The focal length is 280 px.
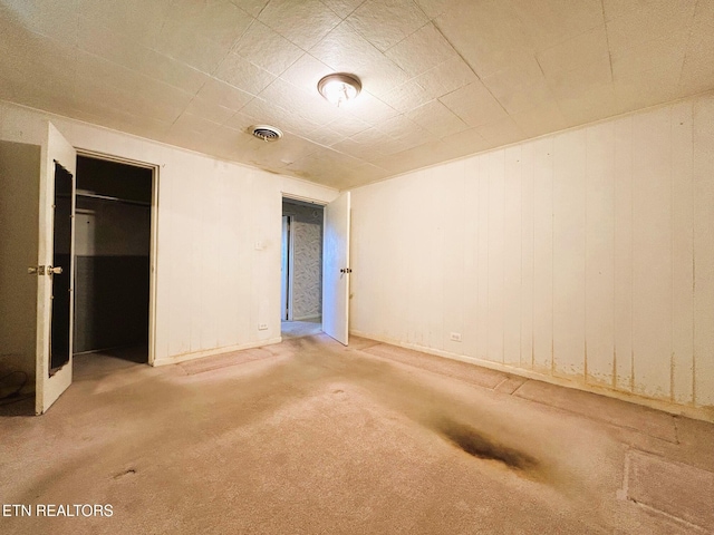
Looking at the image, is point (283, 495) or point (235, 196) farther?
point (235, 196)

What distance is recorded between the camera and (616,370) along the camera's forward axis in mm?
2348

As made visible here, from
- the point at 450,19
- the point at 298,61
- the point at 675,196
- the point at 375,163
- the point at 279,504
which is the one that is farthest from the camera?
the point at 375,163

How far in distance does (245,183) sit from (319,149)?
3.87 feet

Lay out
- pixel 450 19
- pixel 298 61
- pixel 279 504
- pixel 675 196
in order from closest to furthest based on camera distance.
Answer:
pixel 279 504
pixel 450 19
pixel 298 61
pixel 675 196

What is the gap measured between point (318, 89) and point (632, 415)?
3.36 metres

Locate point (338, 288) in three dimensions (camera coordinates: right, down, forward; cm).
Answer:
(-27, 31, 412)

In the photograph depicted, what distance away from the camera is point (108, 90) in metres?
2.09

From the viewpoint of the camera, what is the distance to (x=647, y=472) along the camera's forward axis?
4.86 feet

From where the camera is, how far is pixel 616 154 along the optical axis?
238cm

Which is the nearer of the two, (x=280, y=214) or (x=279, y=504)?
(x=279, y=504)

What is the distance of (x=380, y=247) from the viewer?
4234mm

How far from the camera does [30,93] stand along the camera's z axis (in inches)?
84.0

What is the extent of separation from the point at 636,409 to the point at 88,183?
6.18m

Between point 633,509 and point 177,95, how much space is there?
3662 mm

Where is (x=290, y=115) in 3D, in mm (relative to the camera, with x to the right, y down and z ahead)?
(-577, -1324, 2416)

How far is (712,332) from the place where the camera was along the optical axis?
201cm

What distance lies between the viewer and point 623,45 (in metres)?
1.60

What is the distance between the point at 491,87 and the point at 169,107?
101 inches

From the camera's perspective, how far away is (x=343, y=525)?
1.14 metres

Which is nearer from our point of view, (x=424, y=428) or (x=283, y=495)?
(x=283, y=495)

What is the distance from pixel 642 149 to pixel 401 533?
3.18m

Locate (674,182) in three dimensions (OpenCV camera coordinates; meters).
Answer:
(2.46, -0.66, 2.15)
